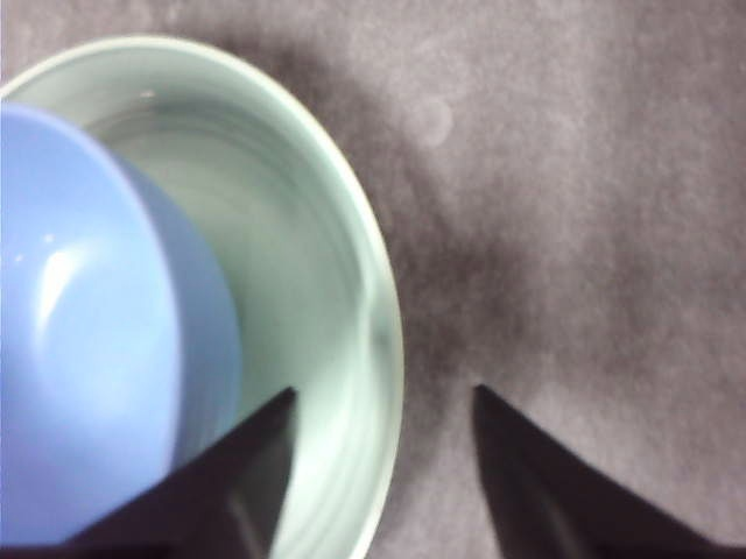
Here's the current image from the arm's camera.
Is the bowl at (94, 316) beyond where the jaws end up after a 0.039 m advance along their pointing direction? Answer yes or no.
yes

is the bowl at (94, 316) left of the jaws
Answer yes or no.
yes

